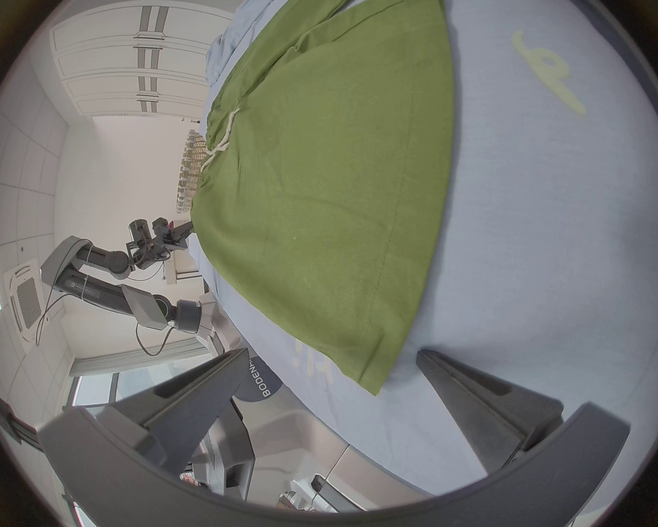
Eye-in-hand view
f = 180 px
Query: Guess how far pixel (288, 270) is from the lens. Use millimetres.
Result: 147 mm
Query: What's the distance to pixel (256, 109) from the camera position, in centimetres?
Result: 17.4 cm
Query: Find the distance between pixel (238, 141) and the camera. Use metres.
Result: 0.200 m
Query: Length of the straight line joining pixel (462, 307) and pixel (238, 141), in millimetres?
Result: 283 mm
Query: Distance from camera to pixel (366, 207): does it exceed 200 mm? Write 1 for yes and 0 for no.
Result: 0
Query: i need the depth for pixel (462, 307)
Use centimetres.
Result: 6.6 cm
